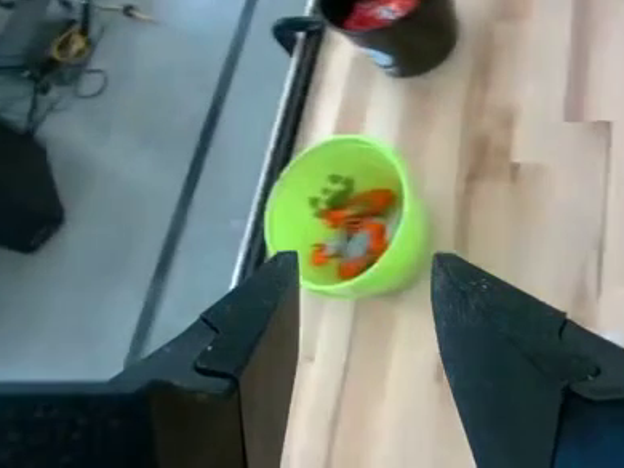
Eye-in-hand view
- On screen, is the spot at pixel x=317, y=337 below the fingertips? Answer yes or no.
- Yes.
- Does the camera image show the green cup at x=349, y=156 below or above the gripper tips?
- Above.
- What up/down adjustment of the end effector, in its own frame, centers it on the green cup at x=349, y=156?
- Down: 0.095 m.
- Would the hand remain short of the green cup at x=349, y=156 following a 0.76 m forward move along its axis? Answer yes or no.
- No.
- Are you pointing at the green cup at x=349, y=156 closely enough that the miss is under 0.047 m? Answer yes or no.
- No.
